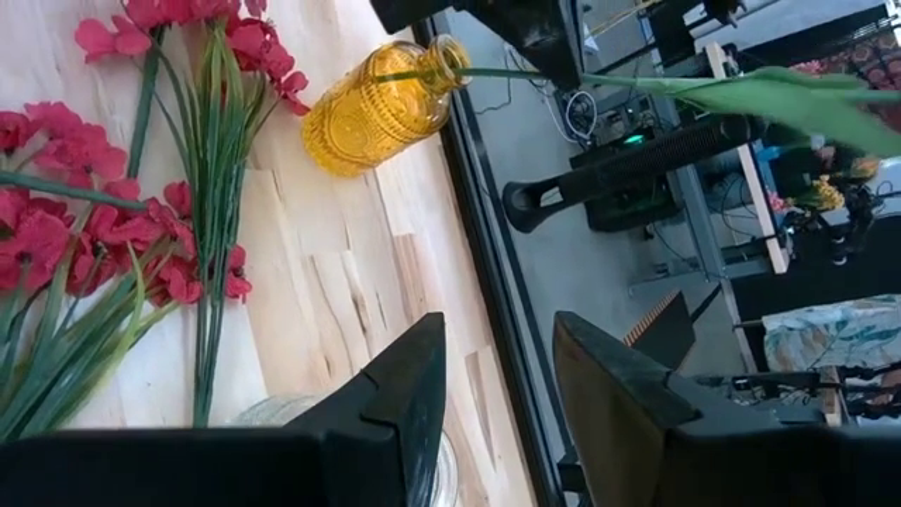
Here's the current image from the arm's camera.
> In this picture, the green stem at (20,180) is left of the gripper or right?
left
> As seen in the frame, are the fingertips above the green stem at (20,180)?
No
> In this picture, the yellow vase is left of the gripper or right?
left
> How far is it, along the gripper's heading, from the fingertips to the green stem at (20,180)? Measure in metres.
0.099
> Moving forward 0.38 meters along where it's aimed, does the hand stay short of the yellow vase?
No
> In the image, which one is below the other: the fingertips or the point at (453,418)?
The point at (453,418)
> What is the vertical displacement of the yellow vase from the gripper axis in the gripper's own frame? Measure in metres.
up 0.036
